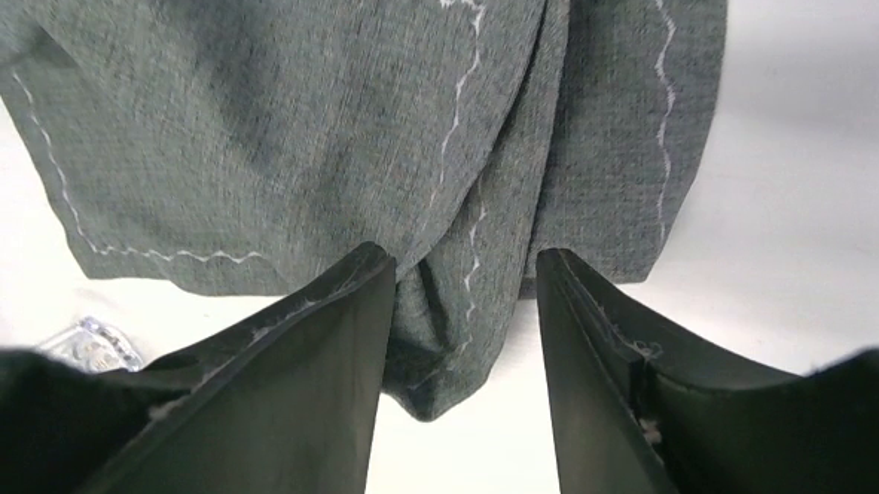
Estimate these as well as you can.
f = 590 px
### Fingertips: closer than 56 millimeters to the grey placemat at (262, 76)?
no

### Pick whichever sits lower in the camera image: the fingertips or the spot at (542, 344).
the spot at (542, 344)

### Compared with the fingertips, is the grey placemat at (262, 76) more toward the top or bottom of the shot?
top

